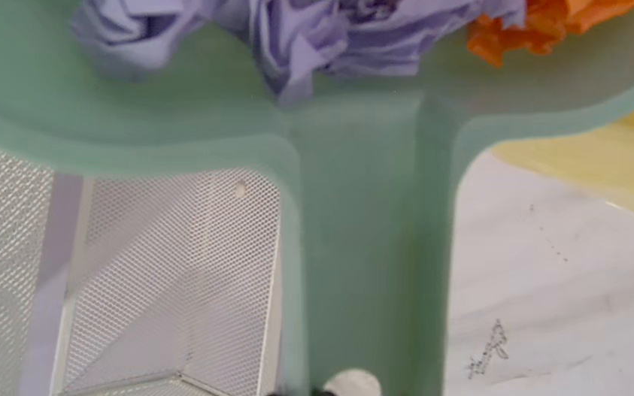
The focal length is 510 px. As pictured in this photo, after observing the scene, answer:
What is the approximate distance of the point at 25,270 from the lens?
0.712 feet

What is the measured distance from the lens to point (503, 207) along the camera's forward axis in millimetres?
400

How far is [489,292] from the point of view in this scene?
0.40 meters

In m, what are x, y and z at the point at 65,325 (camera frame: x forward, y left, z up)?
(0.339, 0.166, -0.076)

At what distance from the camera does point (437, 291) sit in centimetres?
8.7

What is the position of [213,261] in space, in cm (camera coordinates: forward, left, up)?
(41.4, 8.4, -4.6)

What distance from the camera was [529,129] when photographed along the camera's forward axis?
7.9 cm

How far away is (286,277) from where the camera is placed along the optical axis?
0.08m

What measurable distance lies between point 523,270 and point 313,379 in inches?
13.22

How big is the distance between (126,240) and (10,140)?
1.054 feet

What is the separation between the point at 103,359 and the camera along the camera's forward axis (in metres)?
0.36

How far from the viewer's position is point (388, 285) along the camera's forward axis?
89 millimetres

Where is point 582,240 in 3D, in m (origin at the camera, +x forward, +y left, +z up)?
(0.365, -0.185, -0.025)

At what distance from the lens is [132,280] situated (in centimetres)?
37.5
